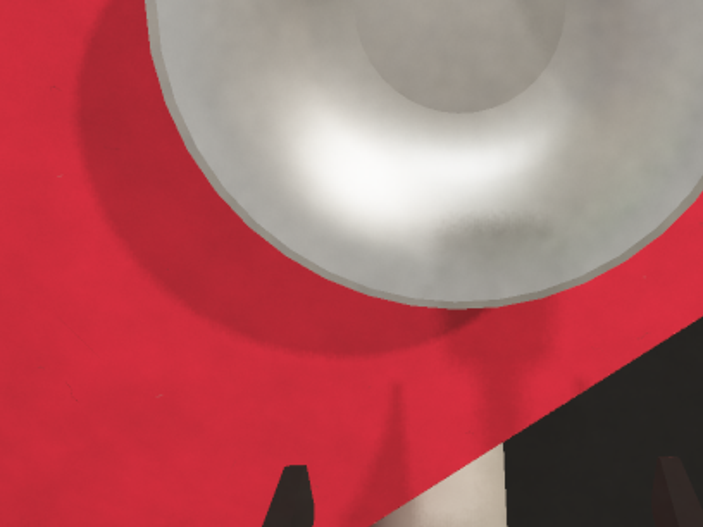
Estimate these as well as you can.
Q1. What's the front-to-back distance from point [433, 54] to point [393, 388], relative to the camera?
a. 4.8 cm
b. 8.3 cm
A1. b

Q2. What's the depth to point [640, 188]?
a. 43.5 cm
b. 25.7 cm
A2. b

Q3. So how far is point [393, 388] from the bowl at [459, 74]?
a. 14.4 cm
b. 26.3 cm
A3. a

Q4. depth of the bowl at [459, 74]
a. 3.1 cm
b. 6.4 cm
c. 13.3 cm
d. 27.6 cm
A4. d

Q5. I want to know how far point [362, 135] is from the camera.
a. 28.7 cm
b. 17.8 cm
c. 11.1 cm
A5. a

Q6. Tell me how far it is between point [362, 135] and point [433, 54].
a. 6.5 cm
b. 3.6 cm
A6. b

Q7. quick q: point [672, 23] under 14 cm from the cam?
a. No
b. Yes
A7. a

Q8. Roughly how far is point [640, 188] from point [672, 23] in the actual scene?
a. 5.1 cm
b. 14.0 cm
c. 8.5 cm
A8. a

